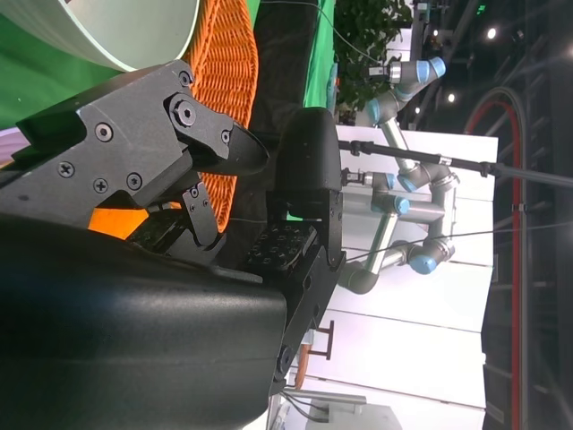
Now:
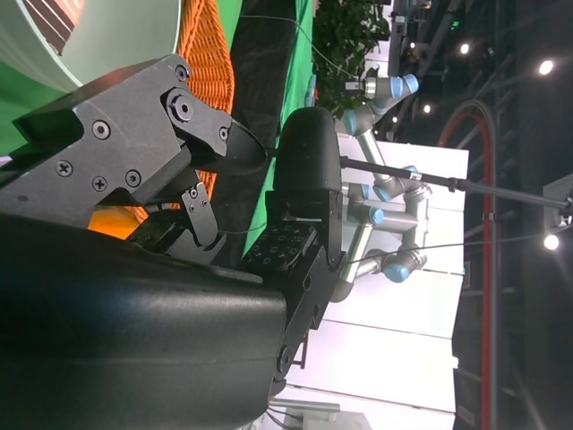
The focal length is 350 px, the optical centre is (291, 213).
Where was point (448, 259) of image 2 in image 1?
[477, 250]
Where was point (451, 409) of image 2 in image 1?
[481, 405]
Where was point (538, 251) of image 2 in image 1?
out of view
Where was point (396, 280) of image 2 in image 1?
[422, 272]
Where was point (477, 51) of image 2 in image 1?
[505, 35]
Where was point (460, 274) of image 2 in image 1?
[489, 266]
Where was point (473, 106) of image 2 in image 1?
[500, 93]
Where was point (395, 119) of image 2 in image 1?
[417, 110]
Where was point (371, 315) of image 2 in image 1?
[396, 308]
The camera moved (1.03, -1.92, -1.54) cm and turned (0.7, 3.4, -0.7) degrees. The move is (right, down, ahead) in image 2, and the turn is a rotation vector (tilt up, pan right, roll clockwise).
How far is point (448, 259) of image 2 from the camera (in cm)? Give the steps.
Same point in image 1: (477, 250)
Lens distortion: small
With the camera's turn undone = (477, 250) rotated by (-0.7, -3.4, 0.7) degrees = (451, 255)
Shift in y = 255 − 259 = -4 px, too small to triangulate
Depth by eye ≈ 184.6 cm
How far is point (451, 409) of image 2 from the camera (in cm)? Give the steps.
Same point in image 1: (481, 405)
Lens distortion: small
With the camera's turn undone = (481, 405) rotated by (-0.7, -3.4, 0.7) degrees = (454, 407)
Shift in x = 454 − 451 = 3 px, too small to triangulate
Depth by eye ≈ 166.4 cm
